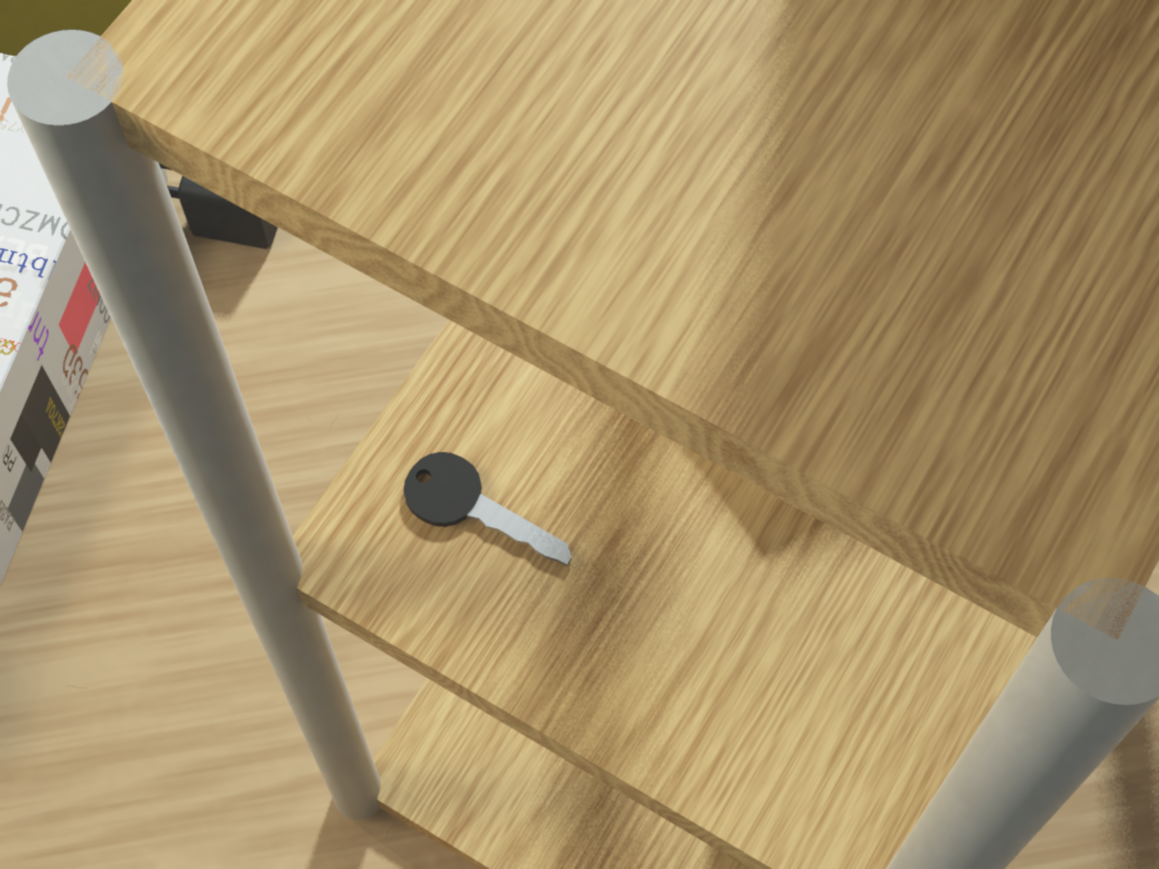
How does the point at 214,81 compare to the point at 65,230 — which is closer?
the point at 214,81

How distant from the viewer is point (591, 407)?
0.51 meters

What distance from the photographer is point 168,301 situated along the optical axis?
0.35 meters

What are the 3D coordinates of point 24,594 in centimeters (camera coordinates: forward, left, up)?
(73.2, 21.4, -6.2)

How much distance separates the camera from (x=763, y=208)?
29.0 cm

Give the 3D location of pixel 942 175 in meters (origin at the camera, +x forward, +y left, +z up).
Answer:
(0.292, -0.056, 0.040)

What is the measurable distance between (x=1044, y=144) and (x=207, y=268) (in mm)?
550

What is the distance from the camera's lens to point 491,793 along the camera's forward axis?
686 mm

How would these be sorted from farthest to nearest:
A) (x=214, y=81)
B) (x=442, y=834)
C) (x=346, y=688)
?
(x=442, y=834)
(x=346, y=688)
(x=214, y=81)

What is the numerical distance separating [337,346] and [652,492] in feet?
1.00

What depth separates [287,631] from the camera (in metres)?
0.51

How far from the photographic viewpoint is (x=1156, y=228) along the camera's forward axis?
28.8 cm

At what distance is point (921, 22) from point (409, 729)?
0.44 metres

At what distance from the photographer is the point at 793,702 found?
1.570ft

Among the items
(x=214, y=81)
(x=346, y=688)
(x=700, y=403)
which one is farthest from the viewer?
(x=346, y=688)

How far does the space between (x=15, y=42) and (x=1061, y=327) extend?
3.797 ft

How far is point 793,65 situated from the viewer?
0.30 metres

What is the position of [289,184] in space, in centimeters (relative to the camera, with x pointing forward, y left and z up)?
(29.2, 4.5, 3.8)

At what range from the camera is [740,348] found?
0.917ft

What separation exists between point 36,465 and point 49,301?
68mm

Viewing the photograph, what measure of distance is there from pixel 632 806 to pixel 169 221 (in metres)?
0.40

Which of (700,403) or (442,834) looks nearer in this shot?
(700,403)

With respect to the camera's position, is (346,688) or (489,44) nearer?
(489,44)
